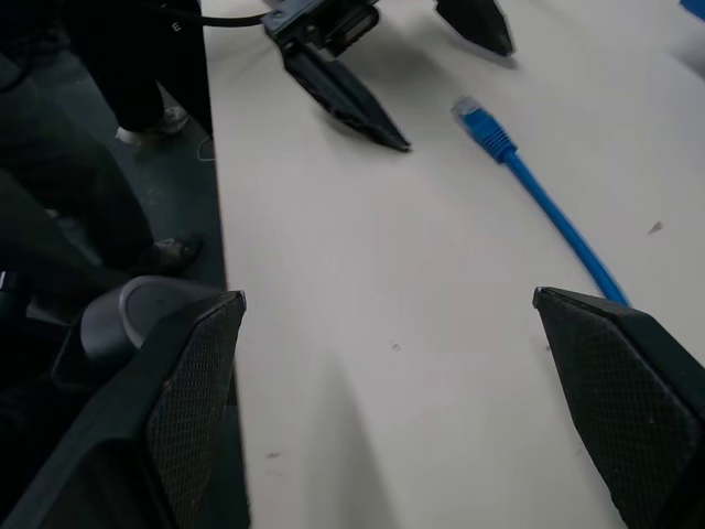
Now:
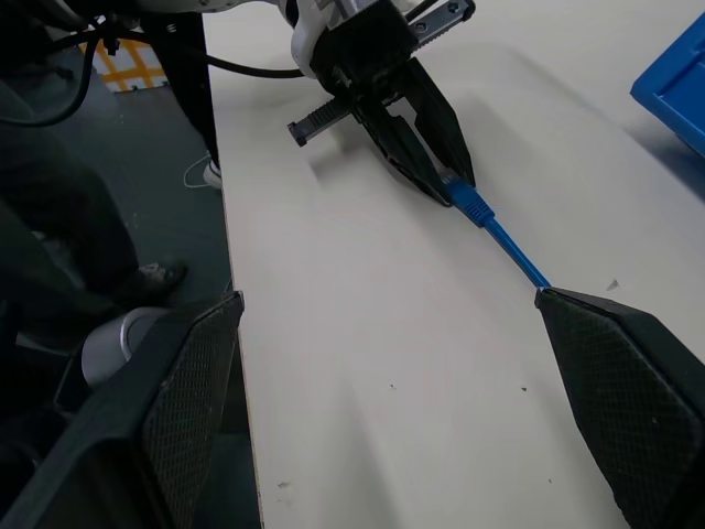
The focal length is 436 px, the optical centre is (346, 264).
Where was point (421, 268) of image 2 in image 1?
[428, 214]
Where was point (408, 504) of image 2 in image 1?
[410, 479]
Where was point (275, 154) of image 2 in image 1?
[269, 100]
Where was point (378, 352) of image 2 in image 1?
[378, 308]
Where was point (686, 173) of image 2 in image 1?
out of view
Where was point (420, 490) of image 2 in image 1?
[424, 464]
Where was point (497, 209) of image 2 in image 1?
[517, 147]
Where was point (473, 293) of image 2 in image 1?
[488, 240]
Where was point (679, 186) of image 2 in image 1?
out of view
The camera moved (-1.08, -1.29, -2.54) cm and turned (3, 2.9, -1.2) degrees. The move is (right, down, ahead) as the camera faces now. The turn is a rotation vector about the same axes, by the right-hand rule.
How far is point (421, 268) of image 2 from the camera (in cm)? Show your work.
Same point in image 1: (428, 214)
Lens distortion: small
Corrected for the turn = (428, 214) rotated by (-3, -2.9, 1.2) degrees = (406, 239)
Disparity in y = 239 − 268 = -29 px
Pixels from centre = 239 − 264 = -25 px
Depth = (focal length × move down − pixels from centre × move ahead) / disparity = (436 × (-1.29) − (-25) × (-2.54)) / (-29) = (-562.44 − 63.5) / (-29) = -625.94 / (-29) = 21.6 cm
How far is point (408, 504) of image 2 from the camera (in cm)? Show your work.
Same point in image 1: (410, 479)
Lens distortion: small
Corrected for the turn = (410, 479) rotated by (-3, -2.9, 1.2) degrees = (384, 508)
Disparity in x = 384 − 408 = -24 px
Pixels from centre = 384 − 346 = 38 px
Depth = (focal length × move right − pixels from centre × move ahead) / disparity = (436 × (-1.08) − 38 × (-2.54)) / (-24) = (-470.88 − (-96.52)) / (-24) = -374.36 / (-24) = 15.6 cm
